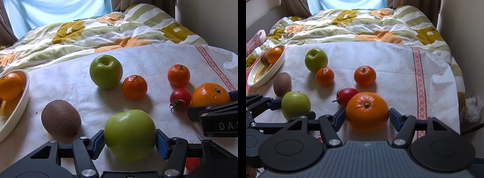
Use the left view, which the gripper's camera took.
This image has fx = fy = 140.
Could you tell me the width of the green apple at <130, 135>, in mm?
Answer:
roughly 49 mm
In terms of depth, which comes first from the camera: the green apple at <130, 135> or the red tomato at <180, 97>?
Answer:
That's the green apple.
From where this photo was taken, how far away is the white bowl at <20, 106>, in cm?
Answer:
It's about 17.8 cm away.
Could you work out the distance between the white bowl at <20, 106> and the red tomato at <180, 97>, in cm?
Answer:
About 24.8 cm apart.
